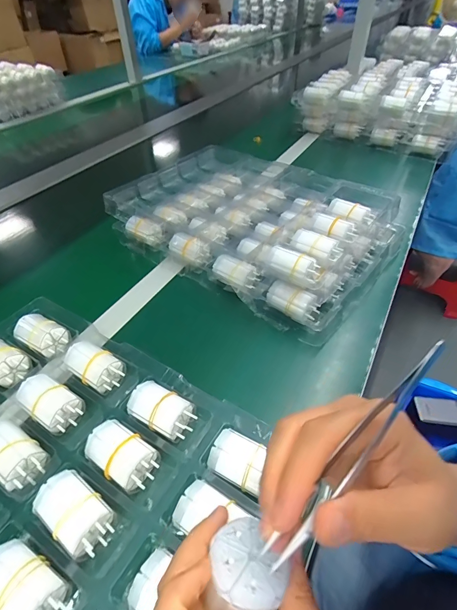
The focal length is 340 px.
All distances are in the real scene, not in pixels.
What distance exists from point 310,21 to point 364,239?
7.978 ft

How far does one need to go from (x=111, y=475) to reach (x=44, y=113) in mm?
1250

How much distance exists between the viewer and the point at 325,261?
0.430m

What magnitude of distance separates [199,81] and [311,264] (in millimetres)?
1943

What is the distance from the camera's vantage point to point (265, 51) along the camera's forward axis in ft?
6.600

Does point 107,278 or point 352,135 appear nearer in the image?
point 352,135

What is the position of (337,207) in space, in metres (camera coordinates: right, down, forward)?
(0.160, -0.144, 0.504)

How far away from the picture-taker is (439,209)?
1.124 m

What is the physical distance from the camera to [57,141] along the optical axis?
1.178m

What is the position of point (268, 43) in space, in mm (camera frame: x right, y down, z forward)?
(232, -1528, 1995)

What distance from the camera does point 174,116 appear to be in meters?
2.132

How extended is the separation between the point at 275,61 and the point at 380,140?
1.698 metres

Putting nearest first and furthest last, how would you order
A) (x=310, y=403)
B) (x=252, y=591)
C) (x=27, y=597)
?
1. (x=252, y=591)
2. (x=27, y=597)
3. (x=310, y=403)

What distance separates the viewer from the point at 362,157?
845 millimetres

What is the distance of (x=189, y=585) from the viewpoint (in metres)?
0.146

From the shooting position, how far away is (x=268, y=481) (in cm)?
16.1

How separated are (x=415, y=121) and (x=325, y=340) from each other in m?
0.645

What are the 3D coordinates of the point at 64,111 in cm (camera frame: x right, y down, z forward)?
(-56.5, -66.6, 117.6)

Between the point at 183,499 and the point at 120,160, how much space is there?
5.260 feet

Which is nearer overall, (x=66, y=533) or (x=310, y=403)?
(x=66, y=533)

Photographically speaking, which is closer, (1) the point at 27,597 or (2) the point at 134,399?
(1) the point at 27,597

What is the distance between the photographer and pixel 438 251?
1.205 metres

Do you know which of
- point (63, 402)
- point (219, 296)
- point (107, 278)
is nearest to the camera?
point (63, 402)
